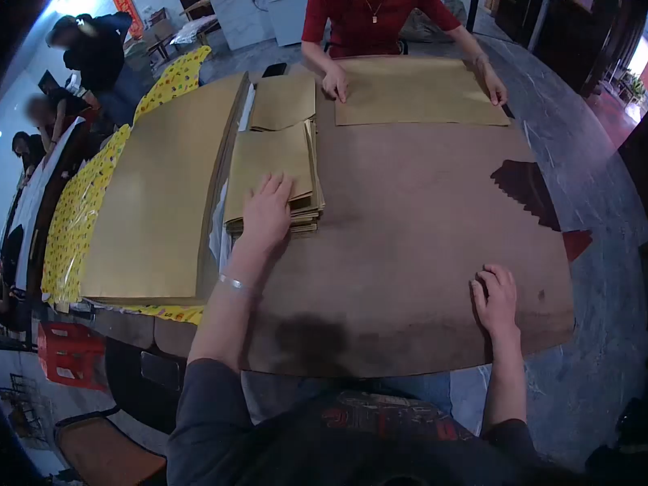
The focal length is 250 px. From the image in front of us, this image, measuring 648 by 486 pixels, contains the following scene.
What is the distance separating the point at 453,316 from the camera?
0.386 metres

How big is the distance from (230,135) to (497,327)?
2.334ft

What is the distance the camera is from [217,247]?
451 mm

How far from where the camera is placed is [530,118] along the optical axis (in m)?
1.085

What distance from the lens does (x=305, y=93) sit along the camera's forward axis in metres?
0.602

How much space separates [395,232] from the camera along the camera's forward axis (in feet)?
1.477

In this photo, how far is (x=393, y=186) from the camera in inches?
19.09

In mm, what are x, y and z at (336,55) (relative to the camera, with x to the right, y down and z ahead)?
(33, -774, 811)

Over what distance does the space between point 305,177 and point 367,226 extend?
147 mm

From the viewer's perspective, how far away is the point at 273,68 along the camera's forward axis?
0.745 metres

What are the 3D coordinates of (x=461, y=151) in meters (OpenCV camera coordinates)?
(0.316, -0.215, 0.487)

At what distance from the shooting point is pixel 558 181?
34.83 inches

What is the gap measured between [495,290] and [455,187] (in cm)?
23.1

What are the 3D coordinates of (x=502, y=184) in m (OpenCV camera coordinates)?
(0.411, -0.138, 0.459)

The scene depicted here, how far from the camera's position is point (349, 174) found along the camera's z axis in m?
0.521

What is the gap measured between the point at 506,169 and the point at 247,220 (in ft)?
1.923

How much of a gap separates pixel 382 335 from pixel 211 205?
0.403 meters
